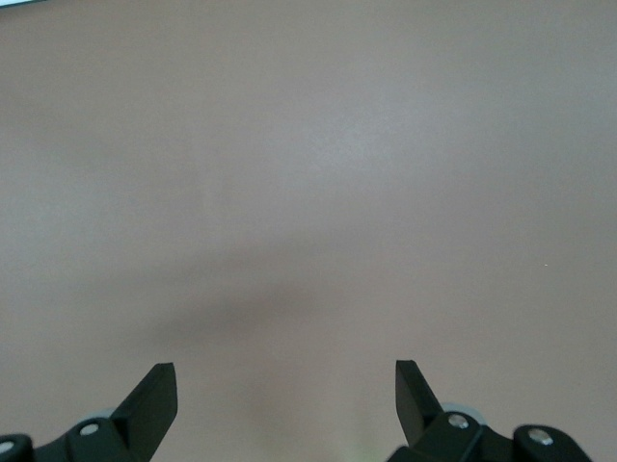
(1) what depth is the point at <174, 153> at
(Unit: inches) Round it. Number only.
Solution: 25
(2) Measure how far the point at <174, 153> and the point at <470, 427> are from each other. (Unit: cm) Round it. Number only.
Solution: 63
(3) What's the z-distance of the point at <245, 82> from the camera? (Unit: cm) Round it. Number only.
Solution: 62
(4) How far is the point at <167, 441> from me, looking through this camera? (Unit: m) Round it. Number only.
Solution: 0.70
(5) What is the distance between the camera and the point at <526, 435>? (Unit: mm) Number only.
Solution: 97
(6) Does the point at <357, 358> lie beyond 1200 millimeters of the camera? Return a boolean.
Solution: false
